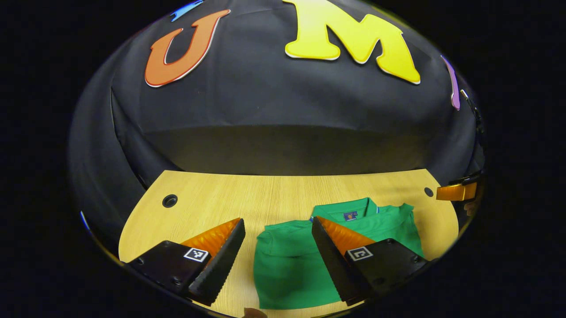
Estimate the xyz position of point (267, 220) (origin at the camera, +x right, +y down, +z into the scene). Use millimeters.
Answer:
(-29, 133, 262)

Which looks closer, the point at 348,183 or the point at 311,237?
the point at 311,237

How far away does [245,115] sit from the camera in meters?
0.263

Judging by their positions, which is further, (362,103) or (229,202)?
(229,202)

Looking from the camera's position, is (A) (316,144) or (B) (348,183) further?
(B) (348,183)

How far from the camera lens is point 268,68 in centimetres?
21.1

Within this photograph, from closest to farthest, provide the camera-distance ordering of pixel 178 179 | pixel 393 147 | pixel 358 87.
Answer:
pixel 358 87
pixel 393 147
pixel 178 179

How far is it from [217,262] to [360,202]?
12.31 inches

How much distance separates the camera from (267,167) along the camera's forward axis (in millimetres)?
350

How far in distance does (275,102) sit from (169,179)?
16.24 inches

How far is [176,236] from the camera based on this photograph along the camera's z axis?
0.647 ft

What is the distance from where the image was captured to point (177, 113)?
0.839 feet

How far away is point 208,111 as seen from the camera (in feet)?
0.847

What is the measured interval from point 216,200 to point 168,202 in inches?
5.99

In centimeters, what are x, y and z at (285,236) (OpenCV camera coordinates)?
(0.7, 15.4, 22.5)

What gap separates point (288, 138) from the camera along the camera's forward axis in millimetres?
291

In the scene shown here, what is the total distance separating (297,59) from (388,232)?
42.7 cm

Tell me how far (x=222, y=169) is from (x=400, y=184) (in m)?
0.532

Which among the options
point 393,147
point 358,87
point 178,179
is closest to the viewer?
point 358,87

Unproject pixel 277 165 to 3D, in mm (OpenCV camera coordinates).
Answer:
(-11, 8, 345)

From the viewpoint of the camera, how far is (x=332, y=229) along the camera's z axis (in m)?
0.111

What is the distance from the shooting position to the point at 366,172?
0.357 meters

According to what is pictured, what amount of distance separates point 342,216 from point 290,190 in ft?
0.460
